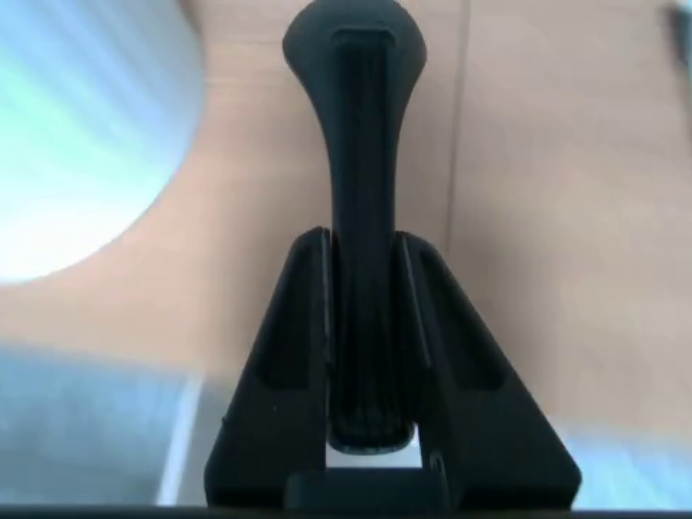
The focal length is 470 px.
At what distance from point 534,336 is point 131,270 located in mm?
185

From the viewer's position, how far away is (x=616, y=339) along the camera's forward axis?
18.9 centimetres

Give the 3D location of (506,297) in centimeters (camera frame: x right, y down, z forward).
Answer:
(6.7, 1.6, 20.1)

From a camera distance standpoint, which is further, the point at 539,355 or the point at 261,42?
the point at 261,42

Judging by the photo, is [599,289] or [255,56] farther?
[255,56]

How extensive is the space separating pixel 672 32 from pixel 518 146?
104 millimetres

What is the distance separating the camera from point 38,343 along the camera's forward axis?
0.712 ft

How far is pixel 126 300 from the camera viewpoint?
0.22 metres

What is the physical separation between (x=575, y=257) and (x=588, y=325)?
0.03 metres

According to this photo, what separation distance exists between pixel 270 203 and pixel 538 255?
0.413ft

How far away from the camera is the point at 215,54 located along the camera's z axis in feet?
0.90

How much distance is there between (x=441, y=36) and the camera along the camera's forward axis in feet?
0.86

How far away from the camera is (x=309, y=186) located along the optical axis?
0.23 meters

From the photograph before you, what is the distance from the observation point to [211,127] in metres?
0.25

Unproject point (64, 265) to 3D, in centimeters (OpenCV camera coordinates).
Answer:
(-14.1, 0.3, 22.8)

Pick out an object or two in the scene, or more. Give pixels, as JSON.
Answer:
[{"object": "black handle", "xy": [352, 130]}]

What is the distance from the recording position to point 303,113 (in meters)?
0.25
